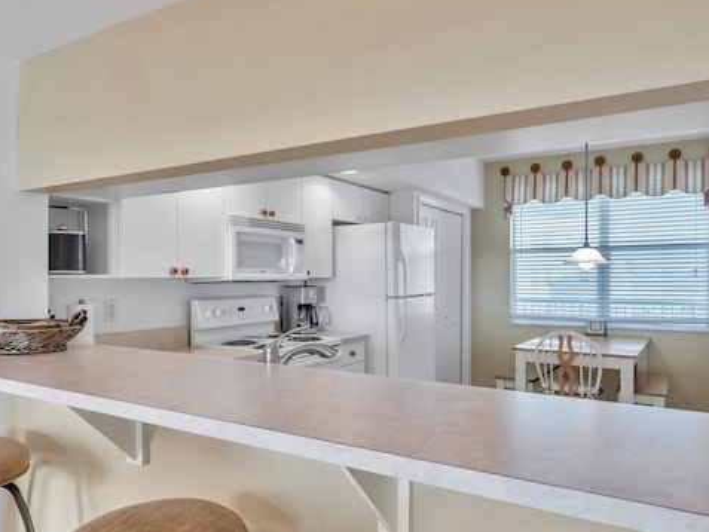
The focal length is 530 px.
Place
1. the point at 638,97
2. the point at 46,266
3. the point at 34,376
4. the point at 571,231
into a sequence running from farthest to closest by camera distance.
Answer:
the point at 571,231 > the point at 46,266 > the point at 34,376 > the point at 638,97

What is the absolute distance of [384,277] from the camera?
377 centimetres

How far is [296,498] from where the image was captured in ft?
4.61

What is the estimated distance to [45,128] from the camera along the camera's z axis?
6.24 feet

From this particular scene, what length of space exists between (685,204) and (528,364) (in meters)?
1.98

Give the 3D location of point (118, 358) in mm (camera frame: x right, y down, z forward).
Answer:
(-737, 290, 1655)

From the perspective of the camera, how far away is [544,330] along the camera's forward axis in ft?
17.1

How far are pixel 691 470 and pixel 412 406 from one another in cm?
49

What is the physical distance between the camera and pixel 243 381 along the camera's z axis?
1.31 metres

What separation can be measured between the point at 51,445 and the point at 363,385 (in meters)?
1.37

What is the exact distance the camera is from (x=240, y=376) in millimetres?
1373

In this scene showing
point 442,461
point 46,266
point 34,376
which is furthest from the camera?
point 46,266

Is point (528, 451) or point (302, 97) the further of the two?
point (302, 97)

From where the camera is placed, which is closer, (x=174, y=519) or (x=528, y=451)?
(x=528, y=451)

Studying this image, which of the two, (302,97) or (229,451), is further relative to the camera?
(229,451)

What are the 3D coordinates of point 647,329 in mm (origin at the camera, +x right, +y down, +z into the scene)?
(2638, 571, 4804)

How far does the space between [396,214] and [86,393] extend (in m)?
3.56

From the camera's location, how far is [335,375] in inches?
55.8

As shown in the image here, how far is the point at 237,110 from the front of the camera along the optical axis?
1.40 meters

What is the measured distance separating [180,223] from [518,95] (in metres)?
2.14

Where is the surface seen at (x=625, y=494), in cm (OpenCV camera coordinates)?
(33, 28, 64)

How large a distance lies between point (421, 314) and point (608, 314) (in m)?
2.02

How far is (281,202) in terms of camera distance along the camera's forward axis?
3.43 meters
